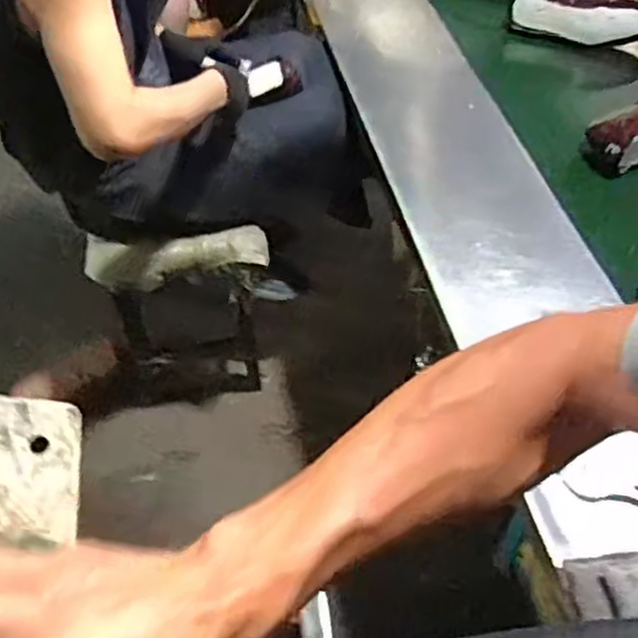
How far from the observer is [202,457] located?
5.245 ft

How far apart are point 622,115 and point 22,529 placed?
3.388 feet

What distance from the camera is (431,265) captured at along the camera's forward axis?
101.0 centimetres

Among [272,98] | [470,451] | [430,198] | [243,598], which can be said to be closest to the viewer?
[243,598]

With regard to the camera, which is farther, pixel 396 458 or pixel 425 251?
pixel 425 251

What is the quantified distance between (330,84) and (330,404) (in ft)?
2.43

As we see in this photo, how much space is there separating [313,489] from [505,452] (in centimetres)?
10.6

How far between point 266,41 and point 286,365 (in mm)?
728

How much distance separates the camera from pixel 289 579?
1.237 ft

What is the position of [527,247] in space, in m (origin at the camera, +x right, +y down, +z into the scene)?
(0.293, -0.101, 1.055)

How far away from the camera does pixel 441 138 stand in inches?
46.28

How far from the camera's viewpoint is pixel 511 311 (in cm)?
99.3

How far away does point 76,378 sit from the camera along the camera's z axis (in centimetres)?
169.4

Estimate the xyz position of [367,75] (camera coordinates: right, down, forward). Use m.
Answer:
(0.089, -0.449, 1.340)

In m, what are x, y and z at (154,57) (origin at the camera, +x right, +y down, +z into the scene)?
(-0.276, -0.438, 1.197)

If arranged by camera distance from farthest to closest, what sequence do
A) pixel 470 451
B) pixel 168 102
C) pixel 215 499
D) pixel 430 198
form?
pixel 215 499 > pixel 430 198 > pixel 168 102 > pixel 470 451

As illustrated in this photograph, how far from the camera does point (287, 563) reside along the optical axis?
0.38m

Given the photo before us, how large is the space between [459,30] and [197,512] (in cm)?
112.5

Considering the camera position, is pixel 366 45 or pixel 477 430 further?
pixel 366 45

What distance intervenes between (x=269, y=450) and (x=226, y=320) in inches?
11.93

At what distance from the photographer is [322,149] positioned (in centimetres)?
132.6

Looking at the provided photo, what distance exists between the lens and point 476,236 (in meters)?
1.05
